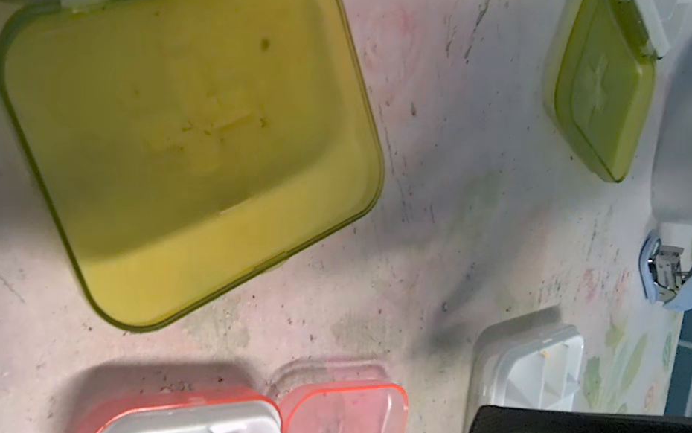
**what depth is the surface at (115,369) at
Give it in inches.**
4.9 inches

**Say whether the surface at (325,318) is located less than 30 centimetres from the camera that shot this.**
Yes

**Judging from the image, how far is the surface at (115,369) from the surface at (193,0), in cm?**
9.4 centimetres

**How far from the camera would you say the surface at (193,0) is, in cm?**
12.8 centimetres

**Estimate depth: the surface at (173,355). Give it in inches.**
5.5 inches

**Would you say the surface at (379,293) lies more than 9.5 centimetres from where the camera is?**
Yes

